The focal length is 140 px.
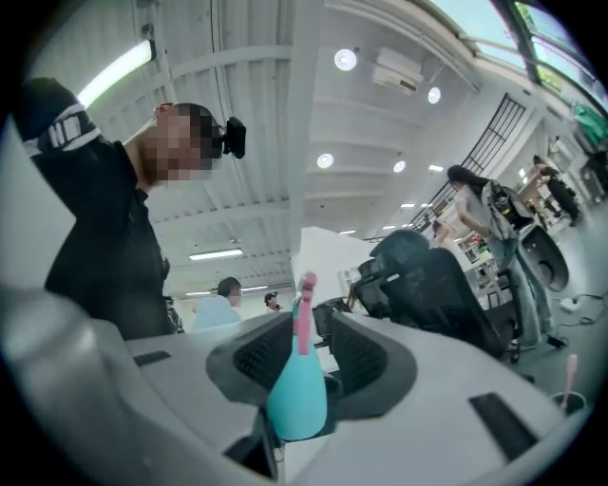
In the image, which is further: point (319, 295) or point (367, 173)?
point (367, 173)

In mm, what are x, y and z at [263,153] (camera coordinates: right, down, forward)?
(-558, -1059, 1517)

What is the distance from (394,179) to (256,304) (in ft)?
24.45

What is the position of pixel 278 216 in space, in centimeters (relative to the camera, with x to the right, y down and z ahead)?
(-58.1, -45.7, 260.1)

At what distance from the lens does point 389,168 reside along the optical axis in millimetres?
4872

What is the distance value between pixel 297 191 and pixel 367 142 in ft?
12.37

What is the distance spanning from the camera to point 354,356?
0.07 meters

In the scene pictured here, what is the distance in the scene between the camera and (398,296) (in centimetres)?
66.0

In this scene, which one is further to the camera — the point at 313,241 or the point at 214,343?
the point at 313,241

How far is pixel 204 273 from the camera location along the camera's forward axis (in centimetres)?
403.9

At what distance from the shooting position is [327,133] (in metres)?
3.50

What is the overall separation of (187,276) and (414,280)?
5862mm

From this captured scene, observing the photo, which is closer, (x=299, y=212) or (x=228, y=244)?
(x=299, y=212)

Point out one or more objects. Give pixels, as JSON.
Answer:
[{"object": "bottle", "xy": [295, 399]}]

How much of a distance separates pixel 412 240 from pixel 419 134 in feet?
19.67

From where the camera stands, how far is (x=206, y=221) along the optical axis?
204.1 centimetres

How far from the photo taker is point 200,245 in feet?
9.06

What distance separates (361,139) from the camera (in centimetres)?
377.8
